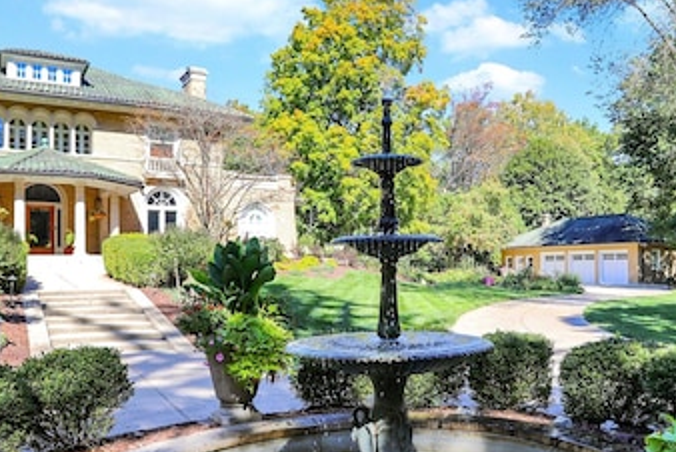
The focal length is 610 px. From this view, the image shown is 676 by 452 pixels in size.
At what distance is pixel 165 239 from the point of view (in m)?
18.5

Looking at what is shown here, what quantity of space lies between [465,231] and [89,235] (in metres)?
18.4

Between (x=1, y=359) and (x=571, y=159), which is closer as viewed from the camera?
(x=1, y=359)

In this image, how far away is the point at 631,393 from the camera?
5381mm

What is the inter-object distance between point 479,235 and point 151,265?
1981 centimetres

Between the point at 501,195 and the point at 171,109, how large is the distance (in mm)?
20285

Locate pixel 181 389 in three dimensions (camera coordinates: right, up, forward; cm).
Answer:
(-219, -233, 883)

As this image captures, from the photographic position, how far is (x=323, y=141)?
25869 millimetres

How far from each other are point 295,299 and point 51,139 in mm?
15284

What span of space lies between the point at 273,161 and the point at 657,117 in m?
14.9

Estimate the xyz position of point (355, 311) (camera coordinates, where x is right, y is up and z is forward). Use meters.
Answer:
(0.49, -2.24, 15.96)

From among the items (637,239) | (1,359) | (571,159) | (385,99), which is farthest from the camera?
(571,159)

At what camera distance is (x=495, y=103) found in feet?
157

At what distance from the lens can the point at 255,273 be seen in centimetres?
670

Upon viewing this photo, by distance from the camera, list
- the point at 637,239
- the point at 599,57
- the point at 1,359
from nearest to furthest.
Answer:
1. the point at 1,359
2. the point at 599,57
3. the point at 637,239

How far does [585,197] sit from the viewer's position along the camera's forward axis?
4546 cm

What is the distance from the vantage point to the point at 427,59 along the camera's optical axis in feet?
93.3

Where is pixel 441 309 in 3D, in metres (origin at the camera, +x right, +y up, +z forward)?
(3.01, -2.41, 17.35)

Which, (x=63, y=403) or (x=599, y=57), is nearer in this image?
(x=63, y=403)

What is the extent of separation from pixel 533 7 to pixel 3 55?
22899 millimetres

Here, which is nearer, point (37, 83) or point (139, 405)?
point (139, 405)

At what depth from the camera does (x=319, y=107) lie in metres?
27.1

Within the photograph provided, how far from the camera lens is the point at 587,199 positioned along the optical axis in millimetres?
45403
